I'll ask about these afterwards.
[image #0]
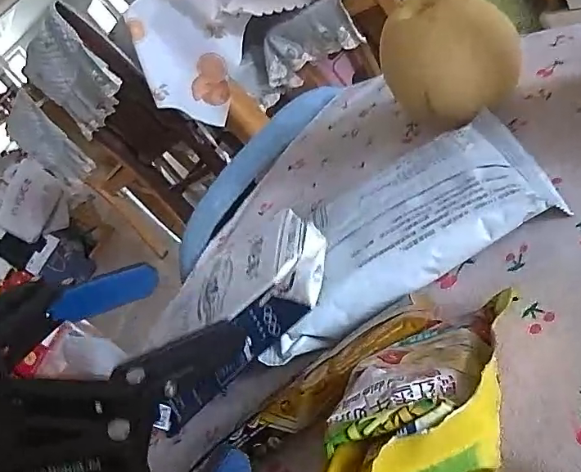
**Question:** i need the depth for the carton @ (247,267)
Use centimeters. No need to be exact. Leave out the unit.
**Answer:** 20

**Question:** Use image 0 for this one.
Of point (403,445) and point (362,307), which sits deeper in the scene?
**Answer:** point (362,307)

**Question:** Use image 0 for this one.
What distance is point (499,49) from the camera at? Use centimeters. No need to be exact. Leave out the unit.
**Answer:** 23

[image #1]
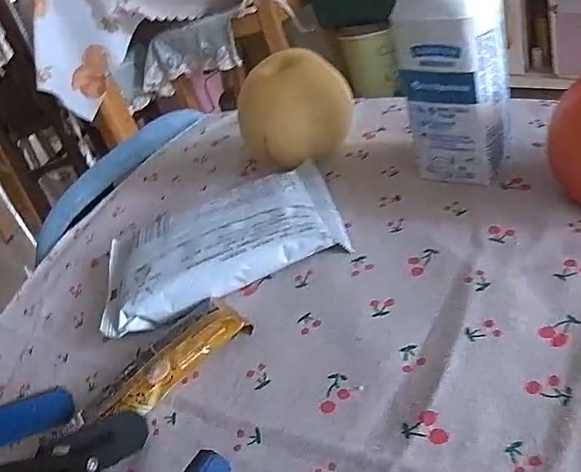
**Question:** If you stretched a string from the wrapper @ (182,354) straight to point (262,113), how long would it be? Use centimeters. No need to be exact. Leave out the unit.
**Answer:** 17

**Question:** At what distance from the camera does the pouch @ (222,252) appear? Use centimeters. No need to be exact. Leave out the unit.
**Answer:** 26

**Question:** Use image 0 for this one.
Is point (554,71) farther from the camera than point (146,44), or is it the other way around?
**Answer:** point (146,44)

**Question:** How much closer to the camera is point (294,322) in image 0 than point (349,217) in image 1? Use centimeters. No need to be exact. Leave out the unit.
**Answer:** 9

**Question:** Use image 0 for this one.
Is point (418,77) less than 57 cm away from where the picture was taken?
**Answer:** Yes.

